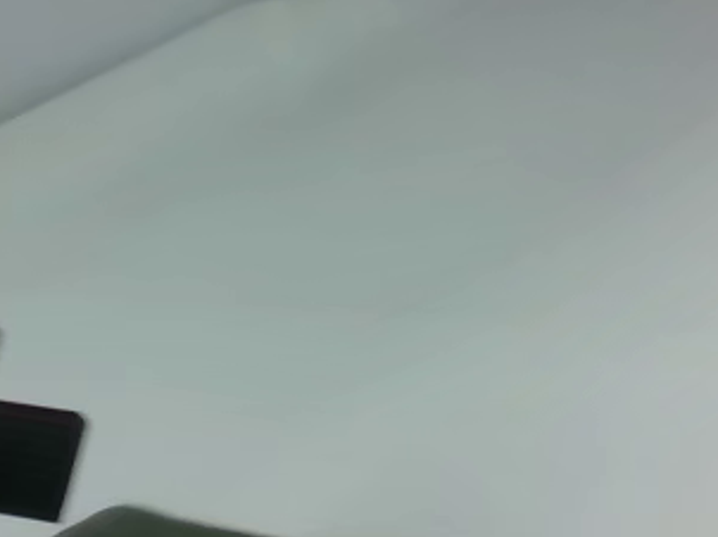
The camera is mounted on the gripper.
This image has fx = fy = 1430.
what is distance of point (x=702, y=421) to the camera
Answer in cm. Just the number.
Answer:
46.1
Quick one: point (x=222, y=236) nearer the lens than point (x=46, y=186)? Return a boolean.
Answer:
true
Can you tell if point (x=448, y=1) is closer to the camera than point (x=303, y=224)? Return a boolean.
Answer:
false
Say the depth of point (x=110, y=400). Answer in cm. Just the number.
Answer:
57.7
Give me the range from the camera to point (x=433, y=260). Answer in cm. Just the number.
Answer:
64.3
